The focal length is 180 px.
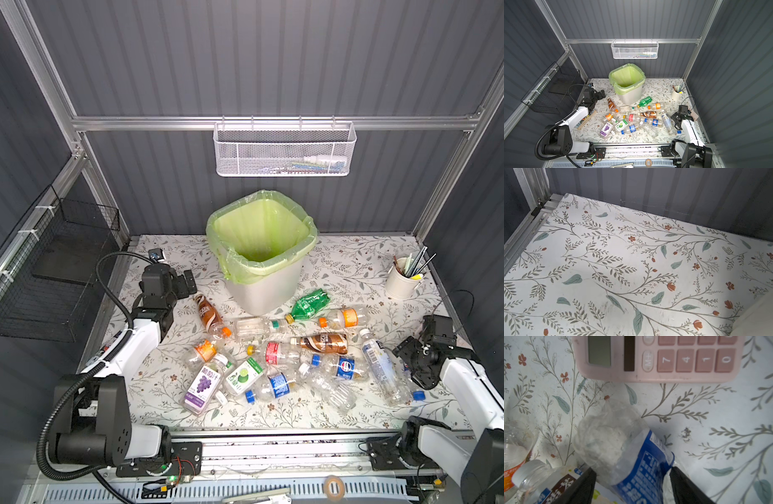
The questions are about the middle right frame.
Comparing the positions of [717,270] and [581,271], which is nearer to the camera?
[581,271]

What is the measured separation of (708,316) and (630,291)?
139 mm

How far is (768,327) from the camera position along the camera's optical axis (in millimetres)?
182

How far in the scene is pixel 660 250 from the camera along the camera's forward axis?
0.369m

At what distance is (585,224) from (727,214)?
12.94 inches

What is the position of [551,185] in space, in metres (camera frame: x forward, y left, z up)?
(0.461, 0.220, 0.154)

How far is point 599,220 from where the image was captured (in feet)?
1.314

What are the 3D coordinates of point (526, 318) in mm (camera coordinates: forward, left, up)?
(256, 166, -94)

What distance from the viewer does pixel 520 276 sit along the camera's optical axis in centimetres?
29.6

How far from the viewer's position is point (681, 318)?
11.27 inches

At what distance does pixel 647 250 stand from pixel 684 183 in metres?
0.160

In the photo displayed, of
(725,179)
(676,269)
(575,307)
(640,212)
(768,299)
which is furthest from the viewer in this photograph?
(640,212)

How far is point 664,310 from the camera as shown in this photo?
0.291 meters

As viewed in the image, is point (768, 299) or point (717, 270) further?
point (717, 270)

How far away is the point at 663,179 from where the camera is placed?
40.1 centimetres

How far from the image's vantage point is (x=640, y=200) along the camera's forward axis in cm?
44.6

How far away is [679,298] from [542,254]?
260 millimetres

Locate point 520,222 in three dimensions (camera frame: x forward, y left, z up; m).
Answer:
(0.427, 0.282, 0.063)

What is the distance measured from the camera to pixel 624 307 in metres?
0.285

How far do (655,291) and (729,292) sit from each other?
14.1cm

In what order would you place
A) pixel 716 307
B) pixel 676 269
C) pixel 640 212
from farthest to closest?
pixel 640 212 → pixel 676 269 → pixel 716 307

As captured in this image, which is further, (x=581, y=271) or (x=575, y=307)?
(x=581, y=271)

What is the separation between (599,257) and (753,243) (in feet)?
1.159
